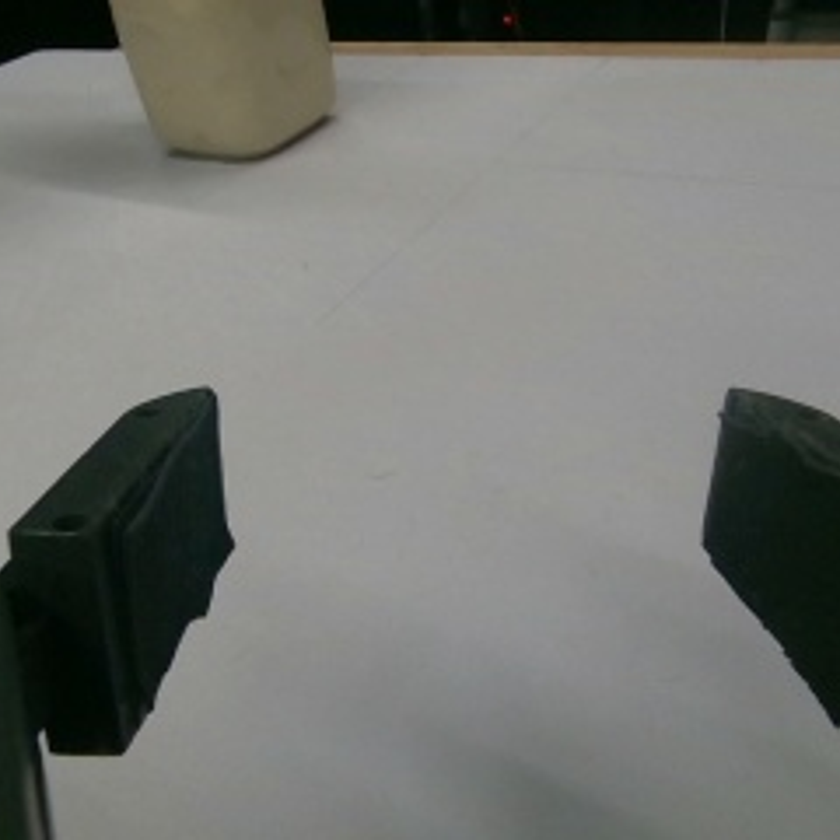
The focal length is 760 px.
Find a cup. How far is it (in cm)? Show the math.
Pixel: (229, 71)
Endpoints: (134, 80), (334, 80)
Size in pixels = 334 - 134 = 200 px
Physical size ≈ 9.7 cm
Depth = focal length * physical size / size in pixels = 760 * 9.7 / 200 = 36.9 cm
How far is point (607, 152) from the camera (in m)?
0.320
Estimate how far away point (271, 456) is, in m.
0.202
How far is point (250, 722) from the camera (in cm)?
14.3
